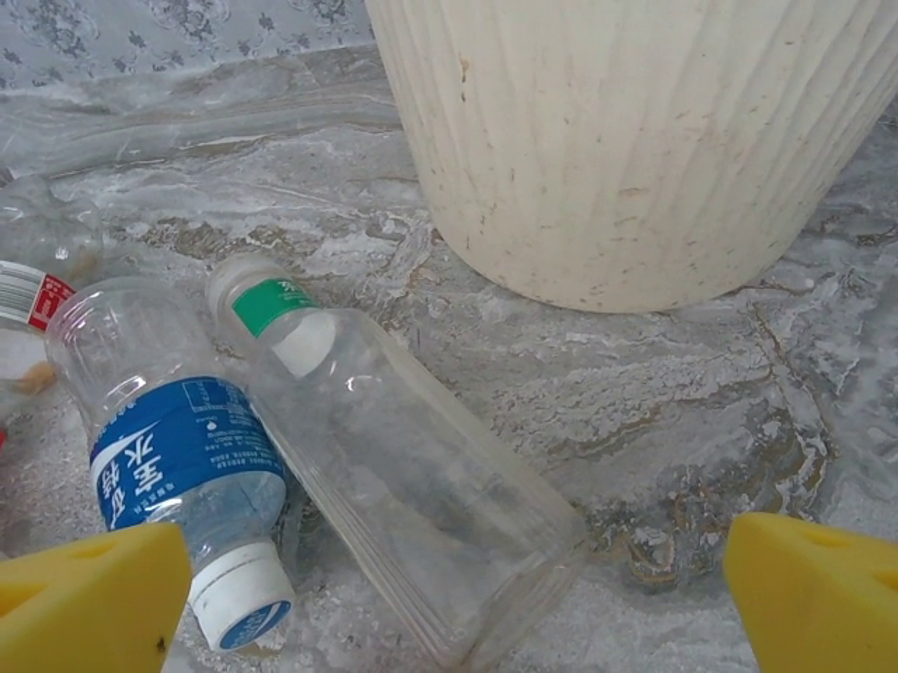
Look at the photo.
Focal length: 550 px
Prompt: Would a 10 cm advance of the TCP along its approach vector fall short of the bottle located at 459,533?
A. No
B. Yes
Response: A

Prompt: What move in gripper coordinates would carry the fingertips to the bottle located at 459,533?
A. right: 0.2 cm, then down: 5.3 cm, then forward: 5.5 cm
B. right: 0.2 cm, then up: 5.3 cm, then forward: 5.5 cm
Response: A

